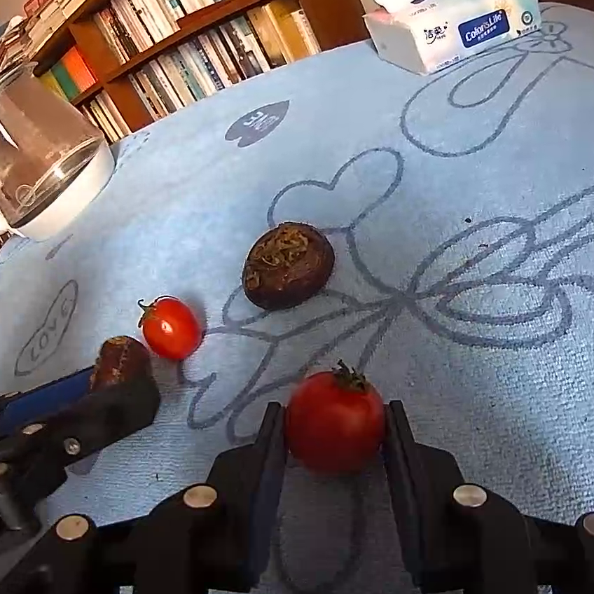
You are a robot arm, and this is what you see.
Query: If a hand at the photo's centre reaches for the tissue pack, does it go left or right?
Result: right
Query: In a horizontally mirrored copy of this shot, the tissue pack sits on which side of the tomato at 336,412, left or right?
Result: left
Query: If the two objects were slid sideways until they lined up along the camera's line of sight, which would be blocked from view, the dark round fruit at 289,264 or the tomato at 336,412?
Result: the dark round fruit
Query: With y measured downward from the top of the image, whose center has the higher y number, the tissue pack or the tomato at 336,412?
Result: the tomato
Query: Suppose the photo is turned upside down. Does the dark round fruit at 289,264 end up nearer the bottom than the tomato at 336,412?
Result: yes
